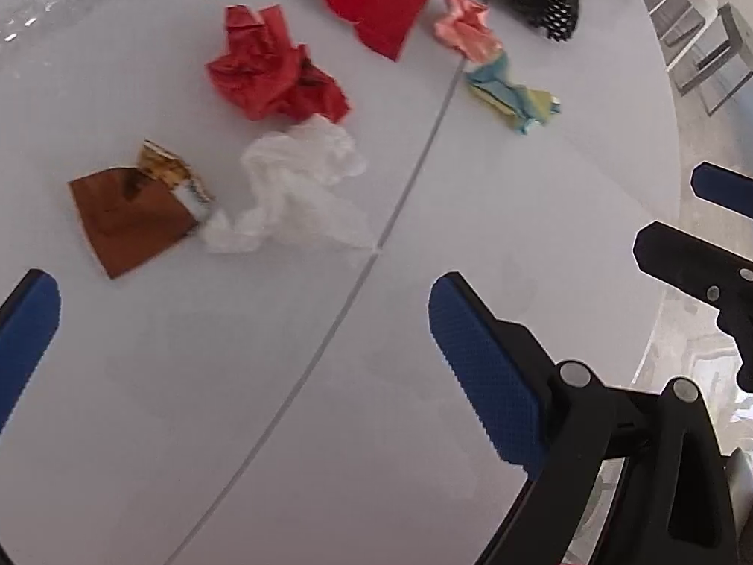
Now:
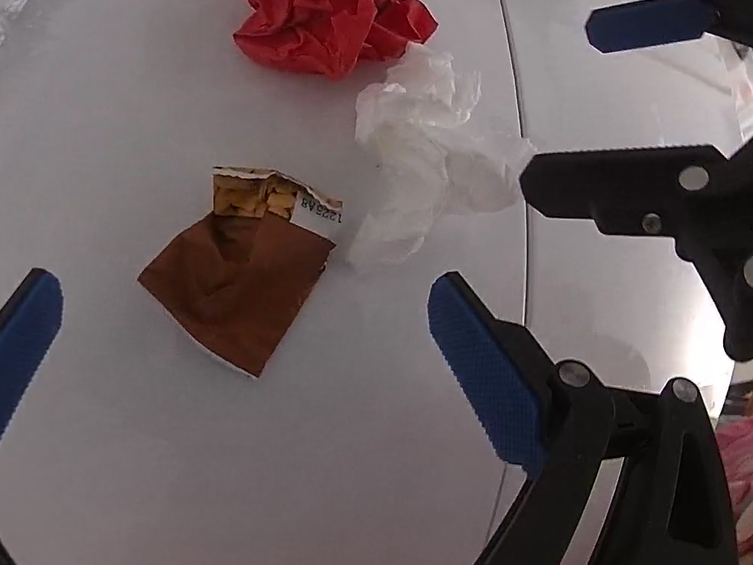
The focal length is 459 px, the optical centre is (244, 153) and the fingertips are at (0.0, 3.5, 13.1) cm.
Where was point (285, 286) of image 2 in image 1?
[153, 232]
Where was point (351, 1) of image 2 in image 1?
[276, 70]
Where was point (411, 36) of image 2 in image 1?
[321, 110]
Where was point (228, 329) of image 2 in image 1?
[108, 240]
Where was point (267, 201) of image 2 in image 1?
[164, 173]
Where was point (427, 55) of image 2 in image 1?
[322, 126]
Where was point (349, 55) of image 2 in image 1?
[257, 105]
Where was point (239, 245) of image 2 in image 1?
[138, 193]
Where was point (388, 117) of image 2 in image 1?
[263, 155]
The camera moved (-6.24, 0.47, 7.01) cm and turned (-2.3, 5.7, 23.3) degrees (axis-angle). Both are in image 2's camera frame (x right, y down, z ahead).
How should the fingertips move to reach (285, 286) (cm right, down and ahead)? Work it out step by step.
In image 1: (153, 232)
Lens distortion: small
Corrected for the turn = (153, 232) rotated by (2.3, -5.7, -23.3) degrees = (143, 254)
Parallax in x = 143 - 285 = -142 px
Pixels from centre = 143 - 244 = -101 px
Depth = (focal length · move right - pixels from centre · move ahead) / parallax = (459 · (-6.24) - (-101) · 7.01) / (-142) = (-2864.16 - (-708.01)) / (-142) = -2156.15 / (-142) = 15.2 cm
Right of the camera = (x - centre x) · depth / focal length = (285 - 244) · 15.2 / 459 = 1.4 cm
Down from the camera = (y - centre y) · depth / focal length = (286 - 153) · 15.2 / 459 = 4.4 cm
From the fingertips = (right, down, depth) - fingertips = (1.4, 4.4, 15.2) - (0.0, 3.5, 13.1) = (1.4, 0.9, 2.1) cm
Would closing now pinch that exact spot? no
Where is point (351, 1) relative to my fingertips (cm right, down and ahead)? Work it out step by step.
In image 1: (276, 70)
Lens distortion: small
Corrected for the turn = (276, 70) rotated by (2.3, -5.7, -23.3) degrees = (192, 54)
Parallax in x = 192 - 351 = -159 px
Pixels from centre = 192 - 244 = -52 px
Depth = (focal length · move right - pixels from centre · move ahead) / parallax = (459 · (-6.24) - (-52) · 7.01) / (-159) = (-2864.16 - (-364.52)) / (-159) = -2499.64 / (-159) = 15.7 cm
Right of the camera ≈ 3.8 cm
Down from the camera ≈ -5.5 cm
From the fingertips = (right, down, depth) - fingertips = (3.8, -5.5, 15.7) - (0.0, 3.5, 13.1) = (3.8, -9.0, 2.6) cm
Would closing now pinch that exact spot? no
